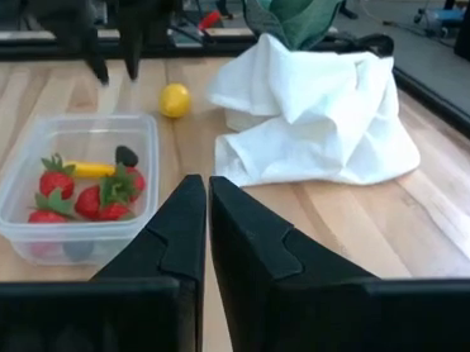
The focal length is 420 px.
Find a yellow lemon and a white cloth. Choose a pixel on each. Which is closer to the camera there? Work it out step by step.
Yellow lemon: at (174, 99), depth ≈ 50.8 cm
White cloth: at (309, 103), depth ≈ 40.7 cm
Comparison: 40.7 < 50.8
Answer: white cloth
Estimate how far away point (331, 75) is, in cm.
41.3
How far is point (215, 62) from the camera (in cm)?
69.7
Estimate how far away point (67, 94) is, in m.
0.590
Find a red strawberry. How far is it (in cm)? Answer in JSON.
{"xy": [115, 212], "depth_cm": 32.5}
